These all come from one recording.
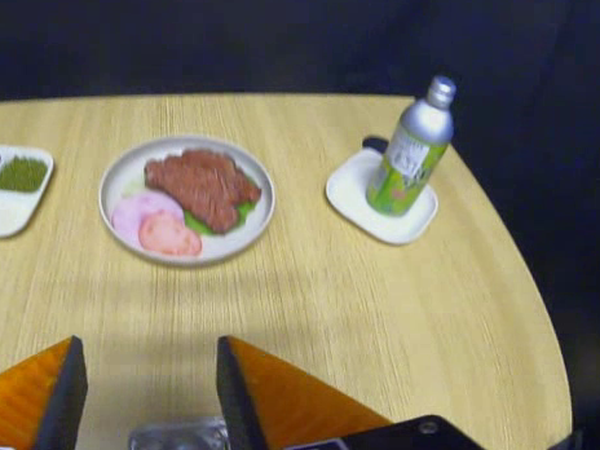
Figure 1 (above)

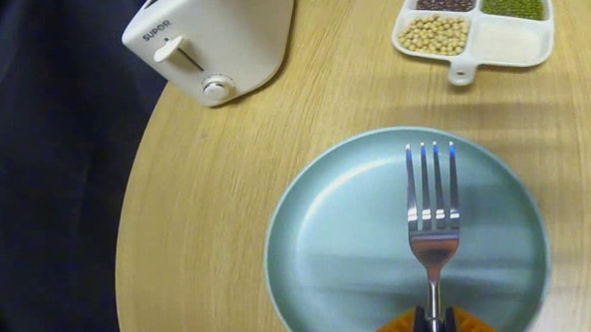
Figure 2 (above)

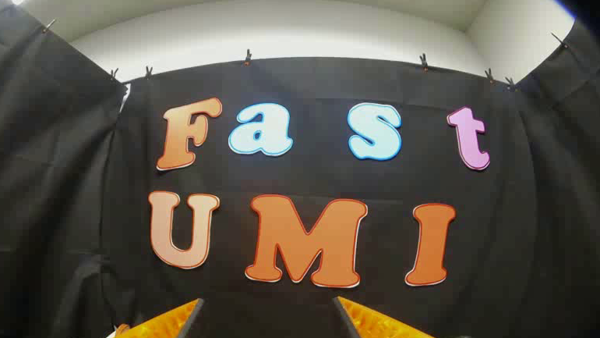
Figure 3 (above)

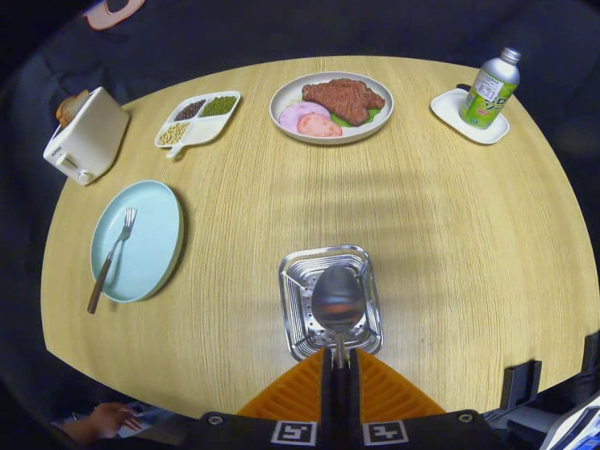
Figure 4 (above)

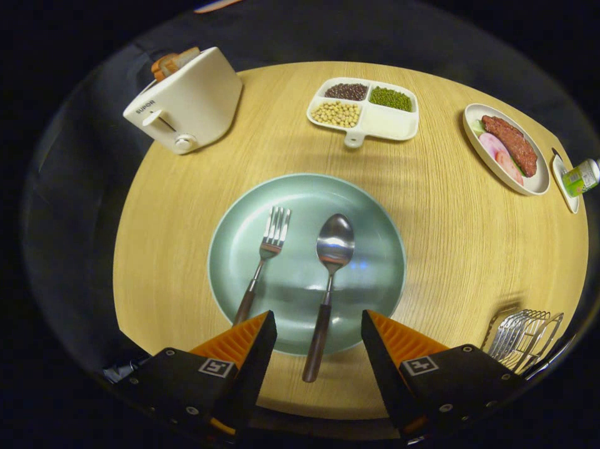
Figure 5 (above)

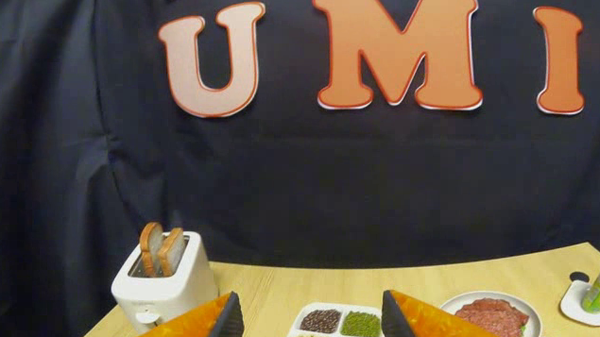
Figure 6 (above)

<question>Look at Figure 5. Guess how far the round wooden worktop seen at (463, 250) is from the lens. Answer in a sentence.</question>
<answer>It's roughly 7in from the lens.</answer>
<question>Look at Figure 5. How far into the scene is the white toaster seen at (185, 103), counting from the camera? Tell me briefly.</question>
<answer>8in from the camera.</answer>
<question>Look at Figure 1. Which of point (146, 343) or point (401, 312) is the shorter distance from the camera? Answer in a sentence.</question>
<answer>Point (146, 343) is closest.</answer>
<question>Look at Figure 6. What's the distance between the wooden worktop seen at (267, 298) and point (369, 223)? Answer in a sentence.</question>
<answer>My estimate is 13in.</answer>
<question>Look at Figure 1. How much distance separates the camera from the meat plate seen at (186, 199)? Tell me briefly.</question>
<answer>Looks like 18in.</answer>
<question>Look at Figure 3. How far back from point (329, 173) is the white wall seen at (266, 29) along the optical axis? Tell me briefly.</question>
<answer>Something like 13in.</answer>
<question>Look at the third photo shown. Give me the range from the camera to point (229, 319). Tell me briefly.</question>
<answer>28in from the camera.</answer>
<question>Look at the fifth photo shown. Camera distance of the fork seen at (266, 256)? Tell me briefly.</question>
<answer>Depth: 9in.</answer>
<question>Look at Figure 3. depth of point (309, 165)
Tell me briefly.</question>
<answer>33in, roughly.</answer>
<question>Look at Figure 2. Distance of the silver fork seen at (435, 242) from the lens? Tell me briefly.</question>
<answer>Somewhere near 6in.</answer>
